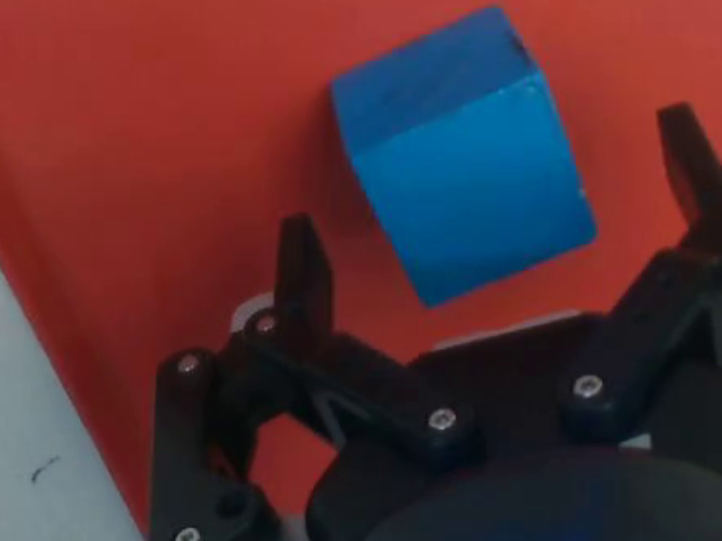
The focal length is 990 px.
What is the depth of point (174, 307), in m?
0.310
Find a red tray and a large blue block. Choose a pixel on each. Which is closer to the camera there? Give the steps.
Red tray: pixel (115, 68), depth ~ 26.4 cm
Large blue block: pixel (450, 128), depth ~ 22.8 cm
Compare the depths: 22.8 < 26.4
Answer: large blue block
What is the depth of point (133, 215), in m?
0.290
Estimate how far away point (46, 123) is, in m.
0.271
